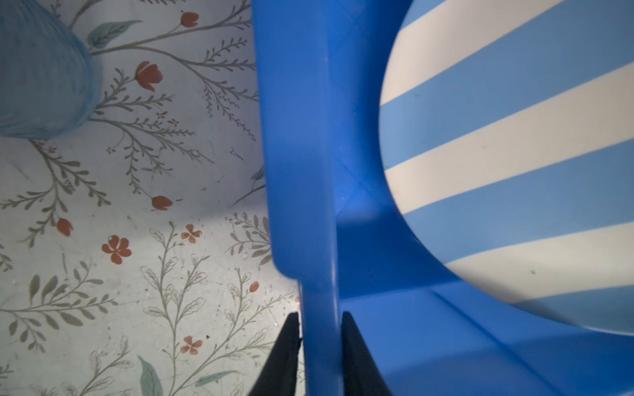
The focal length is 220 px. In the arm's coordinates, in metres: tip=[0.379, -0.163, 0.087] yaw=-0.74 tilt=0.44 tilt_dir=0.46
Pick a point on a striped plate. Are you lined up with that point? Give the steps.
Striped plate: pixel (507, 121)
Where the gripper would land: (315, 327)
Offset right in the picture ≈ 0.102 m
Offset up in the picture ≈ 0.086 m
Picture right, in the arm's axes = (cos(yaw), sin(yaw)) = (cos(-0.74), sin(-0.74)) = (0.738, -0.674)
Picture up, in the arm's axes = (-sin(yaw), cos(yaw)) = (0.674, 0.738)
Move = offset right * picture right + offset up * picture up = 0.102 * (0.738, -0.674) + 0.086 * (0.674, 0.738) = (0.133, -0.005) m
Target = tip + move = (0.379, -0.163) + (0.133, -0.005) = (0.512, -0.168) m
Distance to move = sqrt(0.133^2 + (-0.005)^2) = 0.133 m
Lined up (within 0.02 m)? 0.133 >= 0.02, so no
